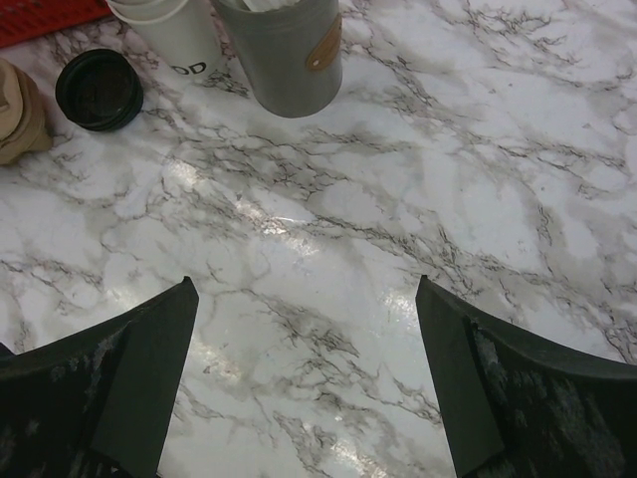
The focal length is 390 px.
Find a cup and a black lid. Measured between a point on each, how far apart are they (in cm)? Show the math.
Cup: pixel (182, 35), depth ~ 38.2 cm
Black lid: pixel (98, 87), depth ~ 44.9 cm
Offset in the image plane ~ 12.5 cm
Depth offset = 44.9 - 38.2 = 6.7 cm
Total distance = sqrt(offset in the image plane**2 + depth offset**2) = sqrt(12.5**2 + 6.7**2) = 14.2 cm
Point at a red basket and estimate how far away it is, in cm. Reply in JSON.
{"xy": [25, 19], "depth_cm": 45.0}
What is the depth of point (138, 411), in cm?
10.3
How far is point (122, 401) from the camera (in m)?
0.095
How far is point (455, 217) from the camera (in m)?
0.402
